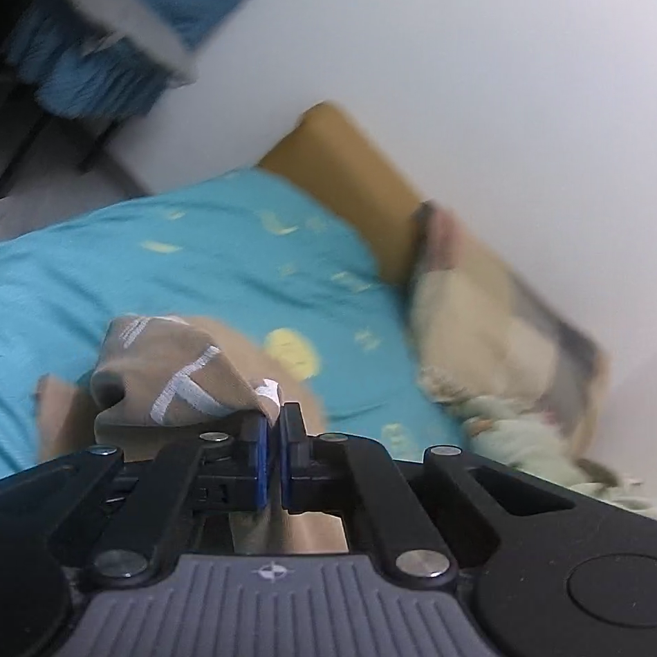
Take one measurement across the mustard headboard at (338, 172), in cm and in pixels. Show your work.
Real size ≈ 36.3 cm
Opposite edges: (291, 130), (418, 242)
Size in the image = sqrt((418 - 291)^2 + (242 - 130)^2) = 169 px
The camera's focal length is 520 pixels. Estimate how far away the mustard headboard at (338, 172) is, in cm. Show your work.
Depth = focal length * real size / size in the image = 520 * 36.3 / 169 = 111.7 cm
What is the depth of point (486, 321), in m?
0.957
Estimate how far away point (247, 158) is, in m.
1.247
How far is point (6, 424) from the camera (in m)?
0.247
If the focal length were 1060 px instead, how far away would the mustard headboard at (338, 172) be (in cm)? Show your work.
Depth = focal length * real size / size in the image = 1060 * 36.3 / 169 = 227.7 cm
